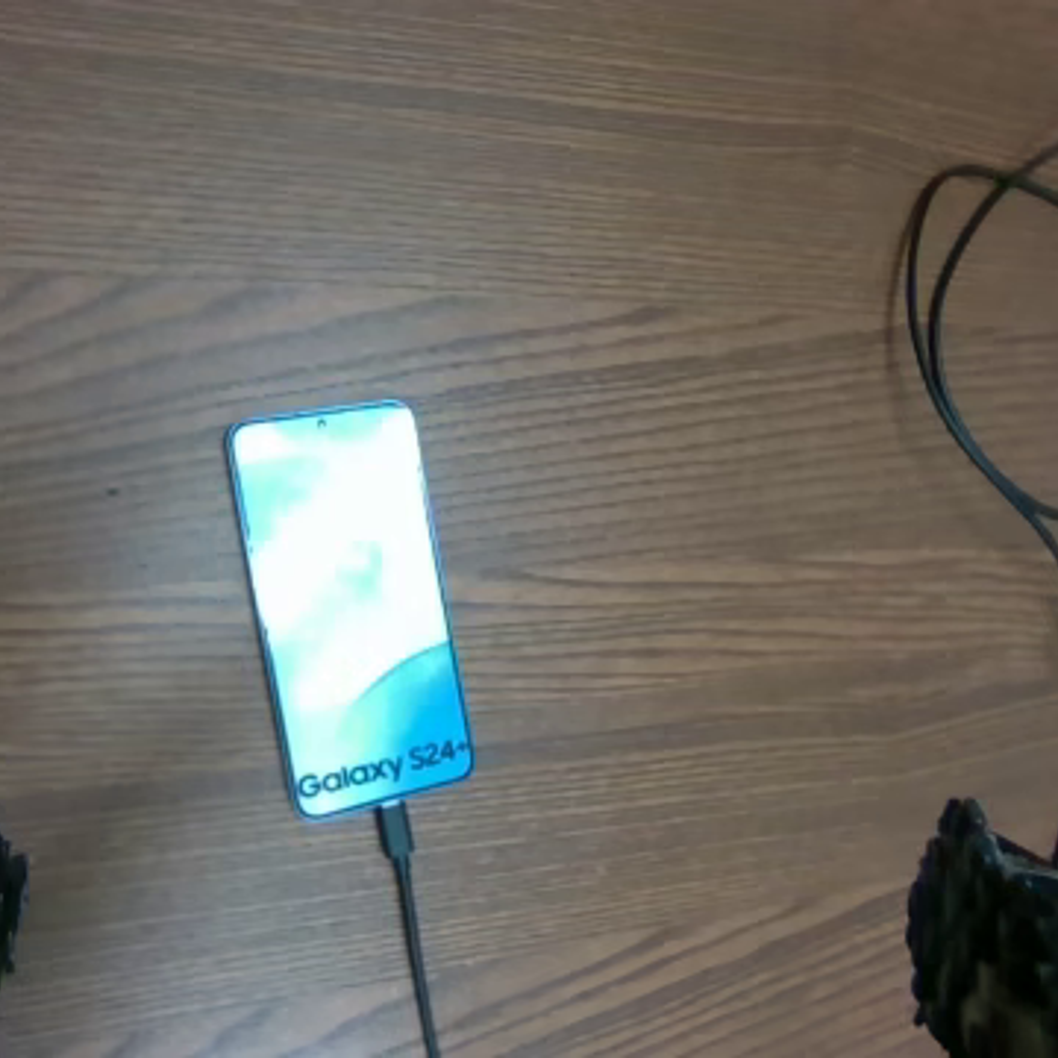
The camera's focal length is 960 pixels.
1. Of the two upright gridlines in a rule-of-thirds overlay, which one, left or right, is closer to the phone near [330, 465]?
Left
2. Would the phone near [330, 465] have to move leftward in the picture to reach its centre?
No
